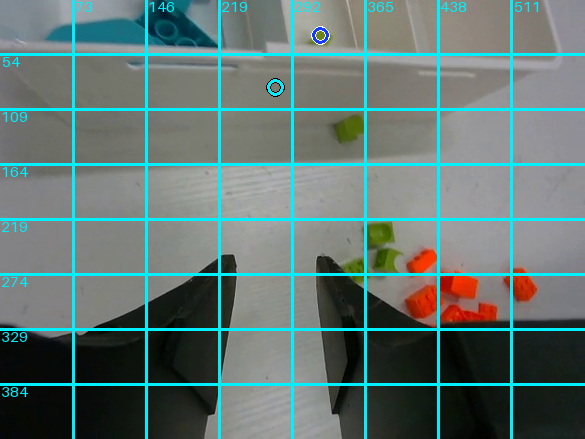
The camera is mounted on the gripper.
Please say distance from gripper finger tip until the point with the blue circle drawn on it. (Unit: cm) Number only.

19.2

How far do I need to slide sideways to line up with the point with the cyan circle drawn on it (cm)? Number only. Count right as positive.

-0.4

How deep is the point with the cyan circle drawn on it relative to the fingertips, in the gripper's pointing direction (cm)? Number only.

9.9

